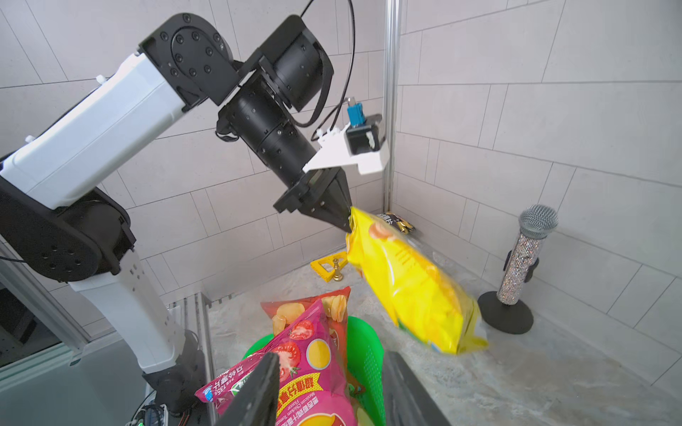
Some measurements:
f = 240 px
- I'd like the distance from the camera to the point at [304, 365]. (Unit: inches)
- 13.9 in
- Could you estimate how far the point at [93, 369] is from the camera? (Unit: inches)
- 23.1 in
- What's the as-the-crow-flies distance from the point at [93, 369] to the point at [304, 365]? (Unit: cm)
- 61.0 cm
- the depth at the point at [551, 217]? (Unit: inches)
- 15.1 in
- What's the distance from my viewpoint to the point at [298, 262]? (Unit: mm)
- 898 mm
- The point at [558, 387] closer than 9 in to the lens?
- no
